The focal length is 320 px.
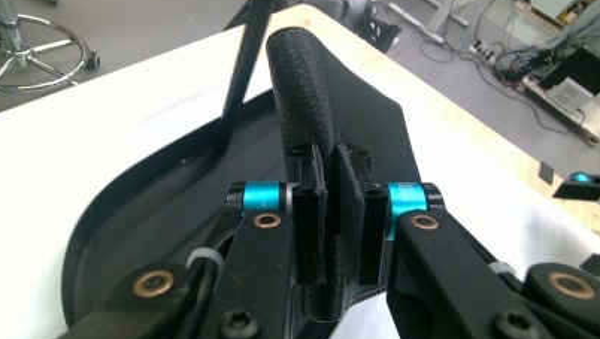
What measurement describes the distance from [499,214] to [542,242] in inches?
2.07

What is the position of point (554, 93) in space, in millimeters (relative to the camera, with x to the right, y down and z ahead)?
(1816, -544, 2300)

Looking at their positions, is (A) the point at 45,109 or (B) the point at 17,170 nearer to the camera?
(B) the point at 17,170

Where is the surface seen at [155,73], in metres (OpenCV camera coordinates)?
(-0.135, -0.090, 0.301)

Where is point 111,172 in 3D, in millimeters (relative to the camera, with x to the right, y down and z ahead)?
(-132, 2, 223)

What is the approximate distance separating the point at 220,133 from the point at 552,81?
2.870 m

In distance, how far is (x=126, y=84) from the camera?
27.8 cm

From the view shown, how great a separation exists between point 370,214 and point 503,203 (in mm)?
357

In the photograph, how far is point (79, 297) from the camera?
6.60 inches

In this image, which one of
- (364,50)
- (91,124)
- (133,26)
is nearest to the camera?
(91,124)

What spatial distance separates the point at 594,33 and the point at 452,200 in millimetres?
2912

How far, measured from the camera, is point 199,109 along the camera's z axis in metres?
0.296

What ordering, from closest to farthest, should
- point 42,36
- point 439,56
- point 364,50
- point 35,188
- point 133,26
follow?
point 35,188 < point 364,50 < point 42,36 < point 133,26 < point 439,56

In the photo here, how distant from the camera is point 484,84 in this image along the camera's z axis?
2.192m

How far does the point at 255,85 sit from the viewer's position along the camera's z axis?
0.353 m

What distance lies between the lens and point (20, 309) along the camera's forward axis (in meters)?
0.155

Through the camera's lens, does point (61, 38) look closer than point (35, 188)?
No

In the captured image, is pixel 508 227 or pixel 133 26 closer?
pixel 508 227

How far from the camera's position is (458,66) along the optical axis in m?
2.223

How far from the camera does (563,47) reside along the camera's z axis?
2.428 metres

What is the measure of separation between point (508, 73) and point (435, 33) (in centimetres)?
64.0

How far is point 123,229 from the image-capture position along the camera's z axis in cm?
19.5

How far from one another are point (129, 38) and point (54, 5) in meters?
0.293
